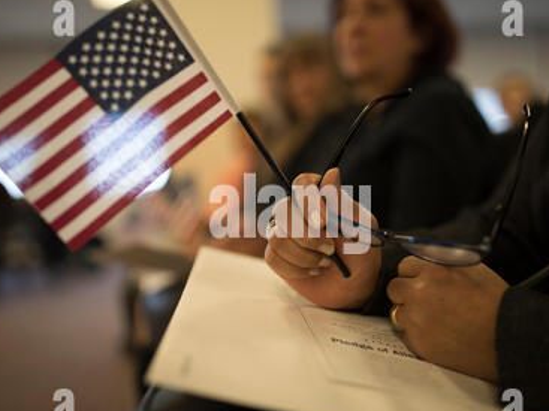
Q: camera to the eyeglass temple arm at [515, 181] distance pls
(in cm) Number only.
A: 32.1
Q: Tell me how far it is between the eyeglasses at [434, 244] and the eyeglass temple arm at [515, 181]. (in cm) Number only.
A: 7.1
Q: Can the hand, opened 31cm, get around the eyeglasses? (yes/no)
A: yes
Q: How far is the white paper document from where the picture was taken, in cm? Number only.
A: 31.7
